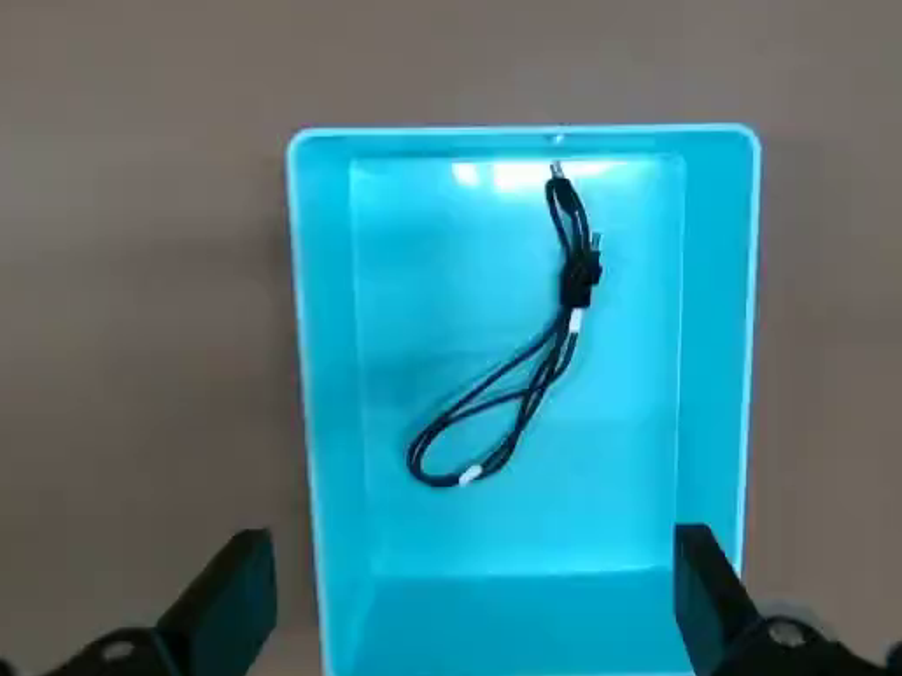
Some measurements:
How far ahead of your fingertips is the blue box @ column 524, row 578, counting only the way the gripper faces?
around 30.9 centimeters
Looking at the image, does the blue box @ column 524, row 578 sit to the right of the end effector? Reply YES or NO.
YES
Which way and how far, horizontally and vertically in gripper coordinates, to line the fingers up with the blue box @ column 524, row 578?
right: 1.3 centimeters, down: 18.7 centimeters
